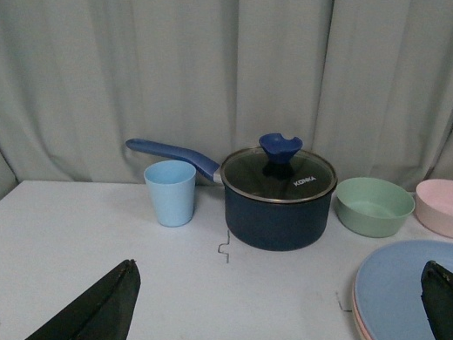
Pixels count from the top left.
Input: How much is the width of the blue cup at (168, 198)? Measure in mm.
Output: 63
